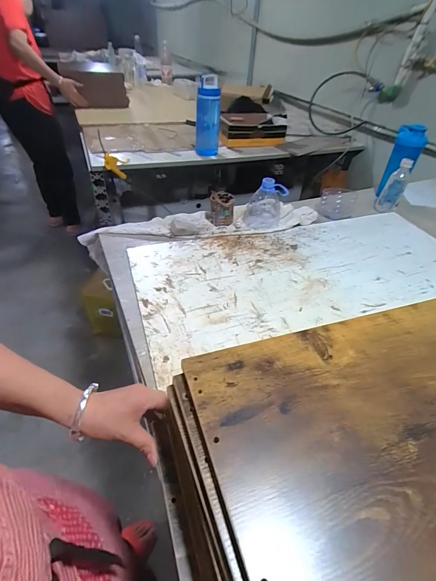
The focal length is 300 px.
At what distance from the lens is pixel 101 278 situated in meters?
1.60

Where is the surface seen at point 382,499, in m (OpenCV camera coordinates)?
(0.128, 0.163, 0.236)

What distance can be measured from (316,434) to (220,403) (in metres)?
0.09

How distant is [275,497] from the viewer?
0.764 feet

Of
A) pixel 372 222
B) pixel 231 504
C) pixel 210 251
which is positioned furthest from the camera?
pixel 372 222

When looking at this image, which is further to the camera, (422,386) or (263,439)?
(422,386)

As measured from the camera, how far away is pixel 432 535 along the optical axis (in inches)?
8.71

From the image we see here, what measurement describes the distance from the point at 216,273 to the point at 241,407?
1.376 ft

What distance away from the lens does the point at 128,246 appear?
752 millimetres

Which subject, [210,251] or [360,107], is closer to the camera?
[210,251]

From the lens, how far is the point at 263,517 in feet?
0.73

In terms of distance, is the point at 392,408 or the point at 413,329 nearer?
the point at 392,408

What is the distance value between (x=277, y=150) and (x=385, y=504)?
1520 millimetres

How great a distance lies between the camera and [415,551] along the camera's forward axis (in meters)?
0.21

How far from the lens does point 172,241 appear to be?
770mm

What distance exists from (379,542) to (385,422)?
0.10 m

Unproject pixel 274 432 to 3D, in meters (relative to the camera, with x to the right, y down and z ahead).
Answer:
(0.050, 0.127, 0.271)

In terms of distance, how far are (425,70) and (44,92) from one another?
7.332 ft

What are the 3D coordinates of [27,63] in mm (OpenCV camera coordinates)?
(-1162, -1388, 1857)

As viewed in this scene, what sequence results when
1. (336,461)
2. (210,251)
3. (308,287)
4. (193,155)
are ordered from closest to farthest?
(336,461), (308,287), (210,251), (193,155)

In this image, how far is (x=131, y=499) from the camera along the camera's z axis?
106.4cm

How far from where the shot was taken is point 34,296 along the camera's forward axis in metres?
2.10

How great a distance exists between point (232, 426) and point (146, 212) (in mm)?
1605
